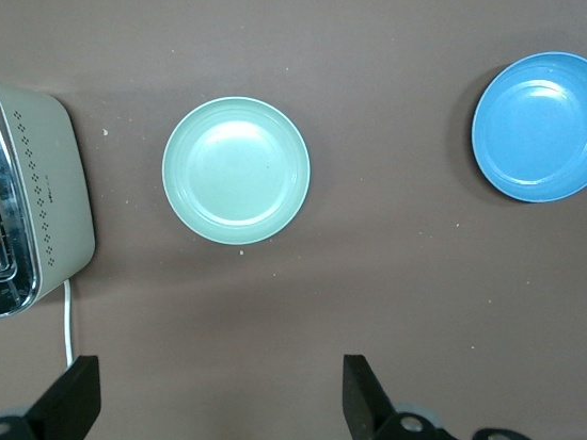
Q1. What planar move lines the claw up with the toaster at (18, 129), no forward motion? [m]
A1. Left 0.225 meters, up 0.120 meters.

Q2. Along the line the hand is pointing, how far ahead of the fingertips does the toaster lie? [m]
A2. ~0.265 meters.

